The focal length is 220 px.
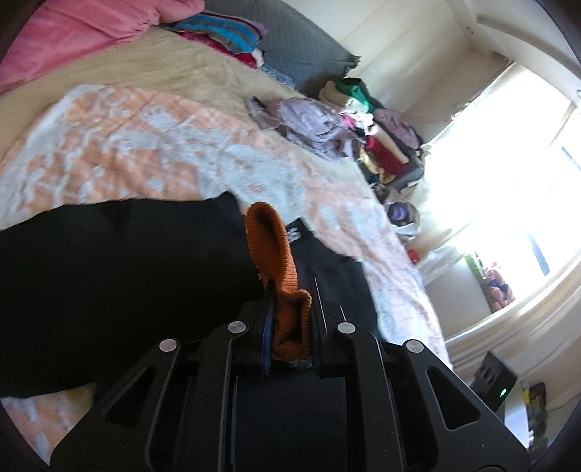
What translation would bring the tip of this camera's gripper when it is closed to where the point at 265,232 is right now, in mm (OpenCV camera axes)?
(-15, -34, 10)

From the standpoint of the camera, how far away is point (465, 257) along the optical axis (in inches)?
53.32

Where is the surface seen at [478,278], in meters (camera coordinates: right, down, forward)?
(1.422, 0.359, 1.224)

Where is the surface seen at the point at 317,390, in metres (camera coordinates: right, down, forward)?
(0.029, 0.167, 0.190)

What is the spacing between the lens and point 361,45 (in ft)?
5.075

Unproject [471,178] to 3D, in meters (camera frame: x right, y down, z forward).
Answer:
(1.523, -0.441, 1.382)

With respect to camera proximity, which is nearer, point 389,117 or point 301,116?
point 301,116

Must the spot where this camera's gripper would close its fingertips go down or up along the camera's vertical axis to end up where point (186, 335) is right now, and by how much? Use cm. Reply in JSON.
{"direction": "down", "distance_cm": 4.9}

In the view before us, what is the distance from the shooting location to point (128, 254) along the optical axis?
0.152 meters

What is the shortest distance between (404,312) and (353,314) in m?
0.225

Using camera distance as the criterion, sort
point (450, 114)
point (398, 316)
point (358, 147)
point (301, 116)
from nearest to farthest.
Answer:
point (398, 316) < point (301, 116) < point (358, 147) < point (450, 114)

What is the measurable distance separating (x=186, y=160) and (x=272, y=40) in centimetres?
170.2

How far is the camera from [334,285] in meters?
0.323

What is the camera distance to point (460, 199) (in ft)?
4.735

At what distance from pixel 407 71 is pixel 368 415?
284.2 cm

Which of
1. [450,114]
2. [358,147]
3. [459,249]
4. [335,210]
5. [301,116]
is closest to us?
[335,210]

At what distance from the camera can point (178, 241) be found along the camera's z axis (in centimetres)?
19.5

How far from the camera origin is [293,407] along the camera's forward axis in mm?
161

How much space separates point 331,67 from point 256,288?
2024 millimetres

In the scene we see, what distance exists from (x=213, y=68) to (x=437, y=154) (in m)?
1.996

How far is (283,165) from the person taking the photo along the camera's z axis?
48.4 cm

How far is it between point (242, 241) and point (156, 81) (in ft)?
1.602

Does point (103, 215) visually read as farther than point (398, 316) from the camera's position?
No

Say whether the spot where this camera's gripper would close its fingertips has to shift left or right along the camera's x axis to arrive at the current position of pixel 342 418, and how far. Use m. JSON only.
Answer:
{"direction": "right", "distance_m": 0.057}

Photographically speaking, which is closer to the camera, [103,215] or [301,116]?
[103,215]

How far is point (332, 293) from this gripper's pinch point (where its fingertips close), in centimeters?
19.6

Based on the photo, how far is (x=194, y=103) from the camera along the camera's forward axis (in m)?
0.353
